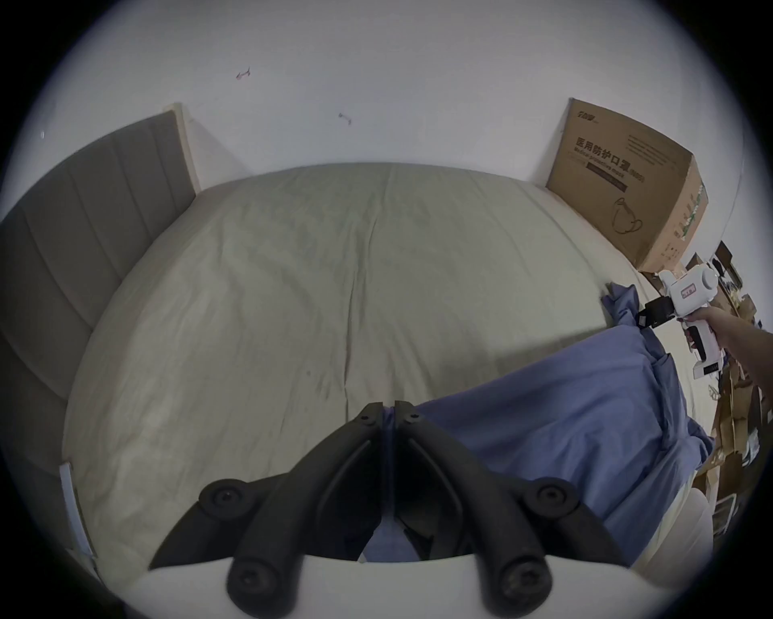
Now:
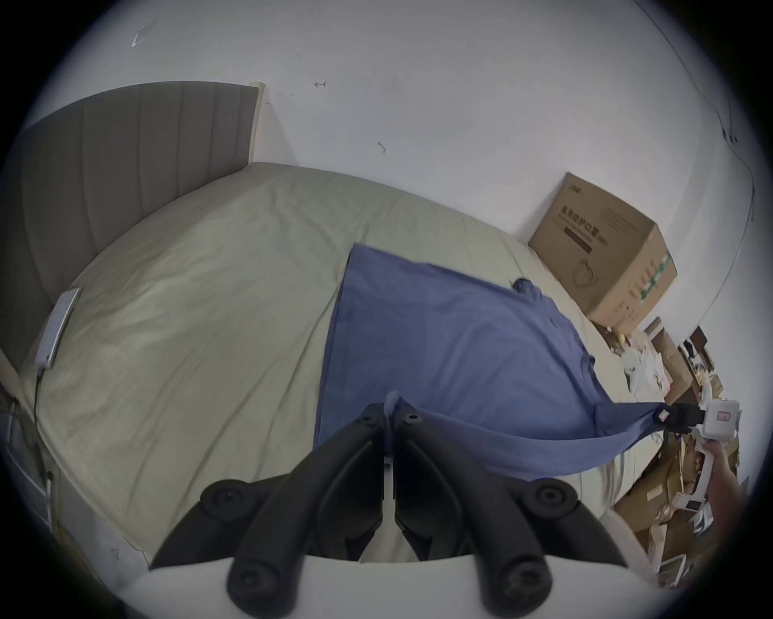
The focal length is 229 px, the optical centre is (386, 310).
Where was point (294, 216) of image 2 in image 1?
[248, 270]
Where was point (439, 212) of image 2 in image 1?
[443, 179]
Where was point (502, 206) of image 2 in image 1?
[510, 150]
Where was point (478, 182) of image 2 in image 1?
[476, 128]
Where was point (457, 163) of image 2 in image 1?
[445, 112]
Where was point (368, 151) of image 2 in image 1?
[328, 129]
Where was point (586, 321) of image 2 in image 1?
[639, 275]
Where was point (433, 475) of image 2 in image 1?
on the gripper
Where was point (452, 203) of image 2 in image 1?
[451, 161]
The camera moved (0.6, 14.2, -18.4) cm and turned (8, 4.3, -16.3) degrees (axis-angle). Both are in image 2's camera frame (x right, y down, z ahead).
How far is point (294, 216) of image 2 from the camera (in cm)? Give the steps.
In image 1: (248, 270)
Lens distortion: too large to triangulate
Estimated depth ~ 47.6 cm
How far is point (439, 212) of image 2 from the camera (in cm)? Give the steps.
In image 1: (443, 179)
Lens distortion: too large to triangulate
Estimated depth ~ 84.2 cm
